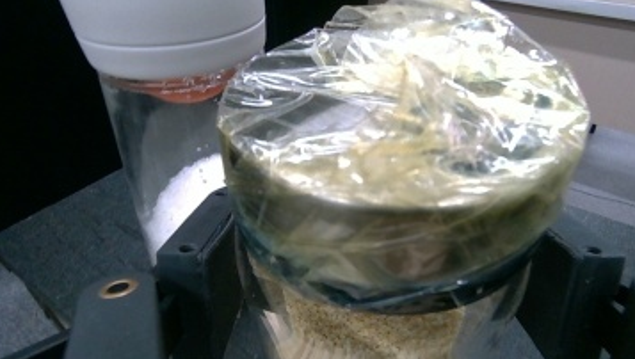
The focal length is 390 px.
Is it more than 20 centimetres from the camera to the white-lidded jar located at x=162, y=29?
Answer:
nope
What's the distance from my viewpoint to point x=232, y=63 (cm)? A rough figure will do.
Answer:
~12 centimetres
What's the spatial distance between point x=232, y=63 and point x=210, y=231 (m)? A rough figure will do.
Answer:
~0.06 metres
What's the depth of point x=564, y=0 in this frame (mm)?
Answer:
~1178 millimetres
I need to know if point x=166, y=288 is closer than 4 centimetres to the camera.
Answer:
nope
